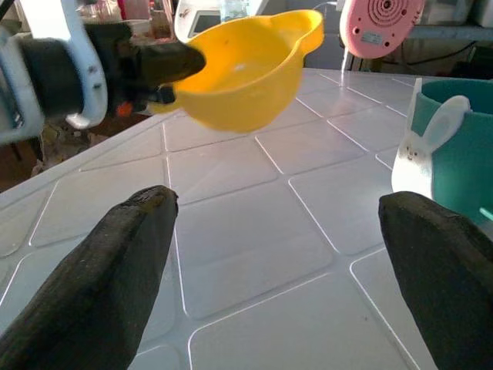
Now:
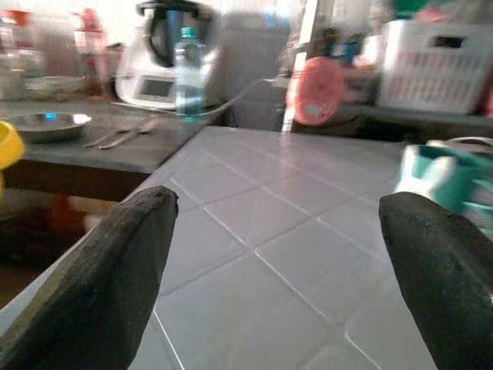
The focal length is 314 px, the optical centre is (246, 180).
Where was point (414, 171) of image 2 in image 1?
[413, 124]
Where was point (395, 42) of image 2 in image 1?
out of view
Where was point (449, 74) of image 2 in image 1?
out of view
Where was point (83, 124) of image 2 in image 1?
hidden
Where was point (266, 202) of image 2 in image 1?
[243, 155]
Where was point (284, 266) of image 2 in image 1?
[195, 236]
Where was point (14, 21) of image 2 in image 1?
out of view
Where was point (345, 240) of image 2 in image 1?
[303, 212]
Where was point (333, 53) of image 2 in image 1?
out of view
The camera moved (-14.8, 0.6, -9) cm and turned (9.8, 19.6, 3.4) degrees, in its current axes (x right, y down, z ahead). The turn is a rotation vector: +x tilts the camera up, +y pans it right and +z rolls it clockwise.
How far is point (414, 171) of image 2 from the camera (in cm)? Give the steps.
In image 1: (413, 124)
Lens distortion: small
Corrected for the turn = (413, 124) rotated by (-9.8, -19.6, -3.4) degrees = (289, 176)
Disparity in x = 289 - 414 = -125 px
Pixels from centre = 289 - 246 = 43 px
Depth = (focal length × move right - pixels from centre × move ahead) / disparity = (314 × (-14.8) - 43 × (-9)) / (-125) = (-4647.2 - (-387)) / (-125) = -4260.2 / (-125) = 34.1 cm
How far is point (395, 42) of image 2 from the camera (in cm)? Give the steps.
In image 1: out of view, so can't triangulate
Estimated depth ≈ 70.5 cm
